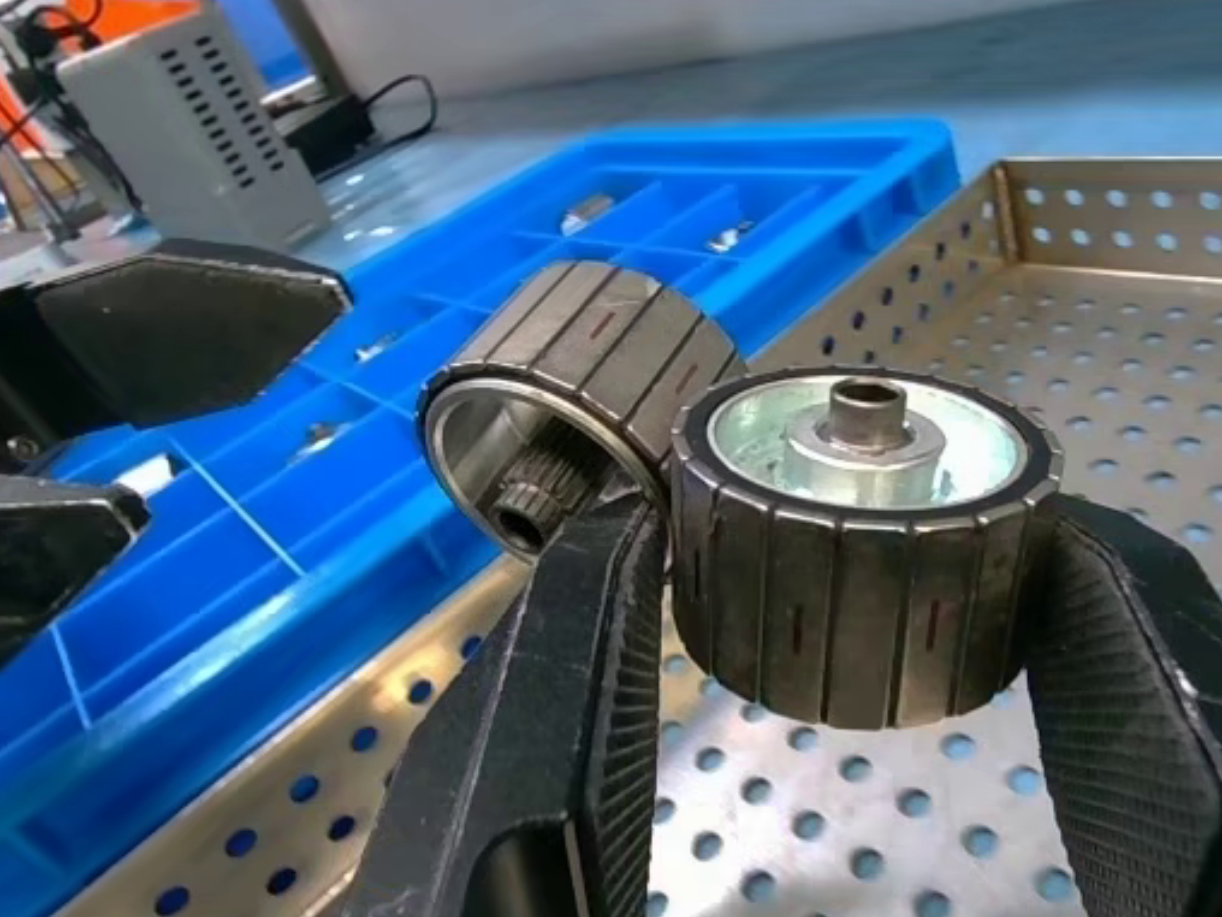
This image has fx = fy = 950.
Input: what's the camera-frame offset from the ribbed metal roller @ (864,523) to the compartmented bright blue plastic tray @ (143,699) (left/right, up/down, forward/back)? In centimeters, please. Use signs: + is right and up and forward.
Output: (-12.8, -4.7, +11.0)
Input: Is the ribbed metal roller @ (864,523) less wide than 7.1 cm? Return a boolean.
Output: True
